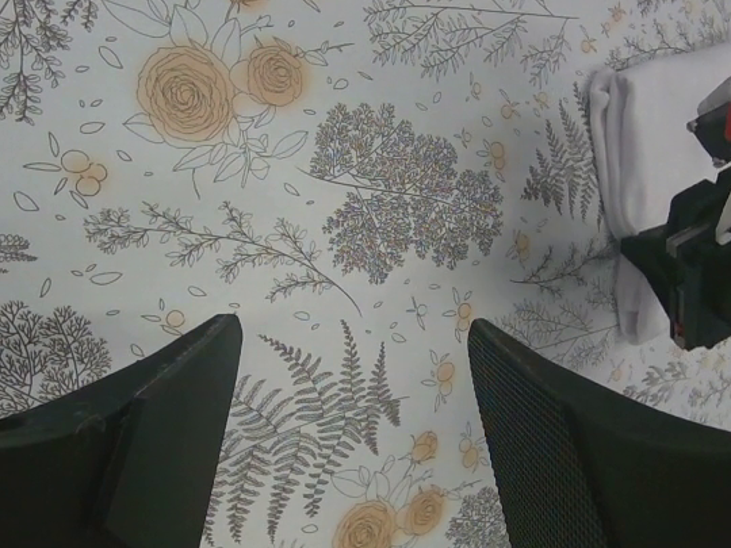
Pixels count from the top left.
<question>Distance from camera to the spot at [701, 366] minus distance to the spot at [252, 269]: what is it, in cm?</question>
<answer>23.7 cm</answer>
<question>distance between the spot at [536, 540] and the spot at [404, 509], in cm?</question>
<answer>22.3 cm</answer>
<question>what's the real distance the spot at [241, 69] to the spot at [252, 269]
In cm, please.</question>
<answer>8.7 cm</answer>
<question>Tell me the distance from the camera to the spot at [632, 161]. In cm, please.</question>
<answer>38.1 cm</answer>
